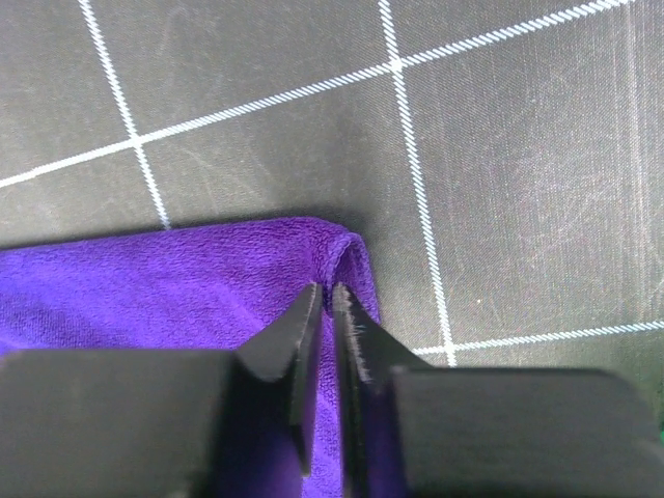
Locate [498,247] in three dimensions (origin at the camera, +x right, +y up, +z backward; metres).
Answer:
(0.060, 0.000, -0.146)

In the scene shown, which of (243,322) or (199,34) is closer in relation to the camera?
(199,34)

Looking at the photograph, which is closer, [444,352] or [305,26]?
[305,26]

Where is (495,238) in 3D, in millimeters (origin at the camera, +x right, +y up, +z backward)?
(58, 4, -145)

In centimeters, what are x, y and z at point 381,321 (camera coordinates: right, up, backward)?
(1.9, -2.9, -16.5)

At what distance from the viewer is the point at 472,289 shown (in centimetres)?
15.3

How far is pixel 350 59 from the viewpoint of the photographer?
0.14m

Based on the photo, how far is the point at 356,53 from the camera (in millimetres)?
135

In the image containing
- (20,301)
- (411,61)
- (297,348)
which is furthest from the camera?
(20,301)

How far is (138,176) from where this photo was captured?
0.17m

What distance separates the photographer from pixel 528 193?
0.453 ft

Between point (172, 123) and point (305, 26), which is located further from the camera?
point (172, 123)

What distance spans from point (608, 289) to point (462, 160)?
0.07 metres

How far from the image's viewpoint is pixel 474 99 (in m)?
0.13

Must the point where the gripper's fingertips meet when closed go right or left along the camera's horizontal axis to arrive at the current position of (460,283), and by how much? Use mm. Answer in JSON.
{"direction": "right", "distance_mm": 51}

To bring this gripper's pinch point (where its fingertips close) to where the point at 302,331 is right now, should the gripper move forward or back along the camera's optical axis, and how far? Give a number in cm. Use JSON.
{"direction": "back", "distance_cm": 5.1}

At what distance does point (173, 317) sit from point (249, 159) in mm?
81

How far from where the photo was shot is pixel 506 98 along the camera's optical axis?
0.427ft

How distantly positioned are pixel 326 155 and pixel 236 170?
3.6cm

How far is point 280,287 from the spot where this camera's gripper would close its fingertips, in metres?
0.02

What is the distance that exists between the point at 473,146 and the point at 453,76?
0.02 metres

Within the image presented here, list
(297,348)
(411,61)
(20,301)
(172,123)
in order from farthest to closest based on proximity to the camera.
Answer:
(20,301)
(172,123)
(411,61)
(297,348)

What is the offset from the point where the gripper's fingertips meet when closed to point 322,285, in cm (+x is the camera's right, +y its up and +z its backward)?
(-0.1, 0.5, 0.8)

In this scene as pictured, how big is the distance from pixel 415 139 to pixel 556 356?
0.325 feet

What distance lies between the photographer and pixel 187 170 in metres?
0.16

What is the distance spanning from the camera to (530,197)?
13.9 cm
